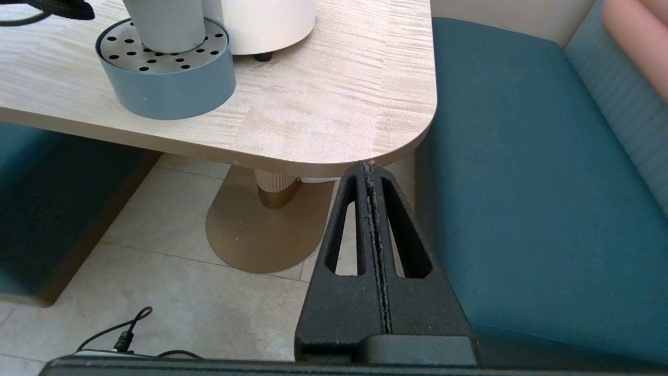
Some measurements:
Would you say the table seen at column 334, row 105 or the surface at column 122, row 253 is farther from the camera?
the surface at column 122, row 253

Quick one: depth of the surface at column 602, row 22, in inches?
roughly 46.6 in

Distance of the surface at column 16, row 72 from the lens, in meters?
roughly 0.341 m

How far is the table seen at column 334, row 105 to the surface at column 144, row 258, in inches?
roughly 34.0 in

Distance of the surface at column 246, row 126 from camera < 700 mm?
yes

